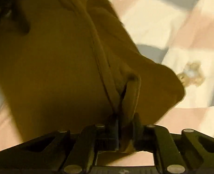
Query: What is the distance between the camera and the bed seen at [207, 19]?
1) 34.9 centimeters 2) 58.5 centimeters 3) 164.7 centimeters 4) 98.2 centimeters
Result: 1
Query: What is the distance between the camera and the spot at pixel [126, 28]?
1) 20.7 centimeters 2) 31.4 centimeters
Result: 2
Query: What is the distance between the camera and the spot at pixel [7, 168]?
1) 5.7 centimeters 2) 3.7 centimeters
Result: 1
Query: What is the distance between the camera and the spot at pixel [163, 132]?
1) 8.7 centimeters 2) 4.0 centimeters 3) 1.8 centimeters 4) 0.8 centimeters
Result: 1
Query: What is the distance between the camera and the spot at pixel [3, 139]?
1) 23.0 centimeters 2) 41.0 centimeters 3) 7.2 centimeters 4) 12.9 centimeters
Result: 1
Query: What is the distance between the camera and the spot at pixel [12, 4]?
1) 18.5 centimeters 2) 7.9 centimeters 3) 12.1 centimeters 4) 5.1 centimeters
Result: 1
